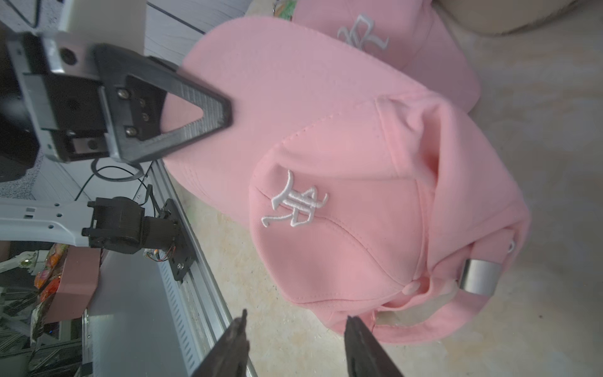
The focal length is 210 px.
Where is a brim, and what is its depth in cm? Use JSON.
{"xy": [292, 76], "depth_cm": 11.9}
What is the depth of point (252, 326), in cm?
30.8
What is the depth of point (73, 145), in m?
0.130
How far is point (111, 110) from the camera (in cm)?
13.3
